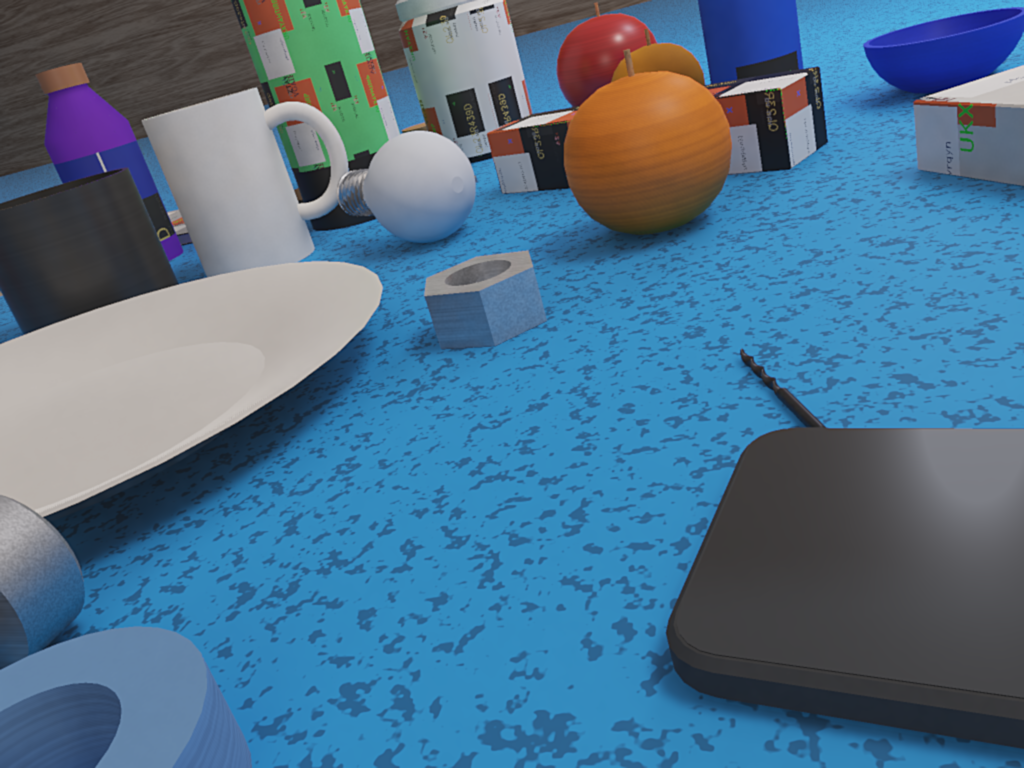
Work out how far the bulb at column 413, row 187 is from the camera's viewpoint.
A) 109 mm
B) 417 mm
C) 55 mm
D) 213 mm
B)
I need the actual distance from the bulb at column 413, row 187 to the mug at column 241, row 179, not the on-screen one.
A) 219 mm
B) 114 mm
B)
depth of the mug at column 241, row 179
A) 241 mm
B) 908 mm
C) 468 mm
C)
